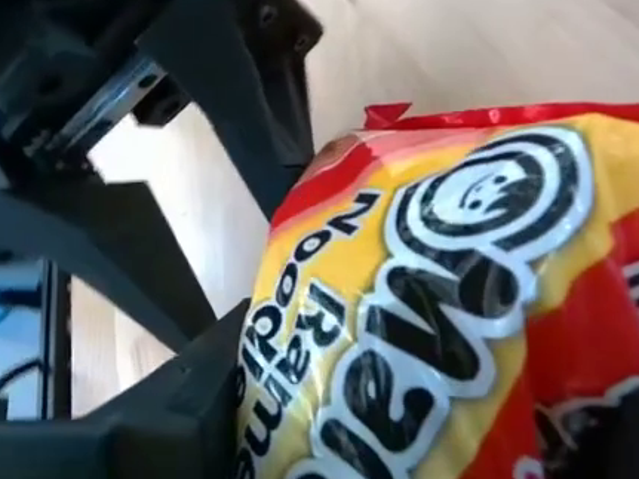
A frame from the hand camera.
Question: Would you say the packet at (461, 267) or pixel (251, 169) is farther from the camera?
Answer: pixel (251, 169)

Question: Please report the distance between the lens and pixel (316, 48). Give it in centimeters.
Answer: 19.7 centimeters

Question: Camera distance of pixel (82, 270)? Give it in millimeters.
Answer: 124 millimeters

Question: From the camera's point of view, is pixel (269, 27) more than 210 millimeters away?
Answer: no

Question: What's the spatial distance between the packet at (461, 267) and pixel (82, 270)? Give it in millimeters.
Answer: 100 millimeters

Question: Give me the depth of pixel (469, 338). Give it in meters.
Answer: 0.060 meters

